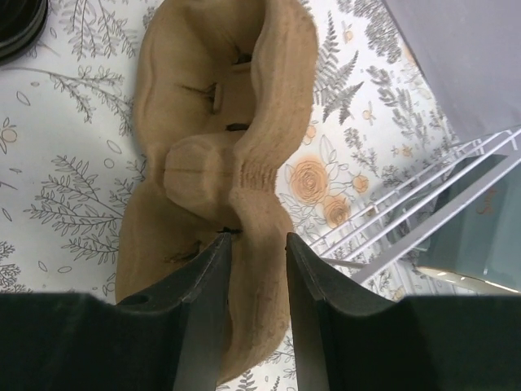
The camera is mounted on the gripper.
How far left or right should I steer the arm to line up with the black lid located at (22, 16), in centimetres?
Left by 11.9cm.
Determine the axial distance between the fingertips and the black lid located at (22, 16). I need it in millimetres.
About 91mm.
